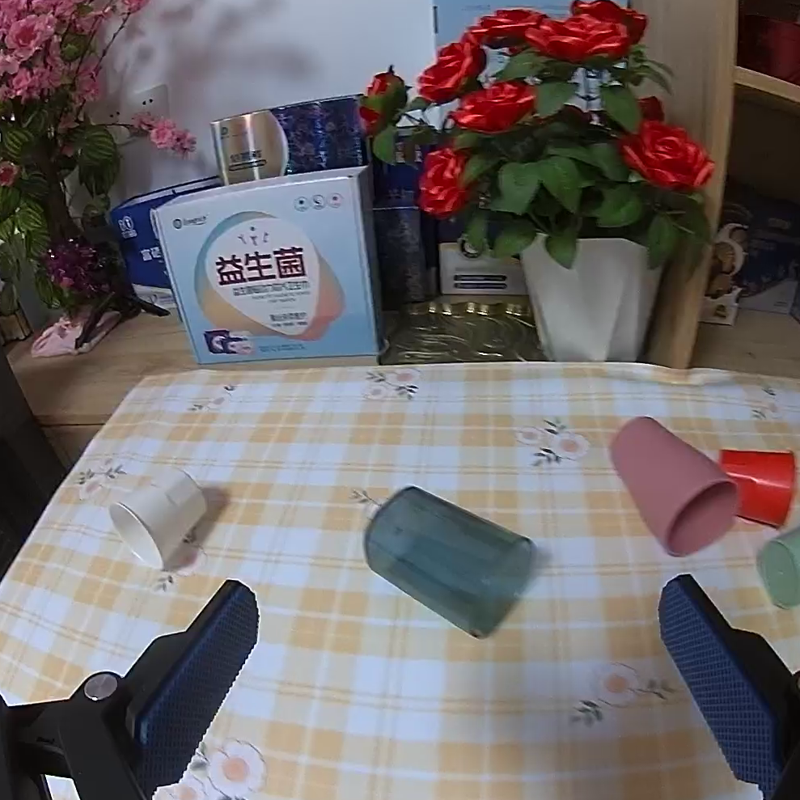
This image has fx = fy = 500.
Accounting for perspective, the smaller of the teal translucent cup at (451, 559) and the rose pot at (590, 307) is the teal translucent cup.
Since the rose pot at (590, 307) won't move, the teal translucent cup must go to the right in the image to meet it.
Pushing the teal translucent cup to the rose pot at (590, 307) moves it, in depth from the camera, farther
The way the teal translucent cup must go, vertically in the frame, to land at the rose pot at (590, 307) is up.
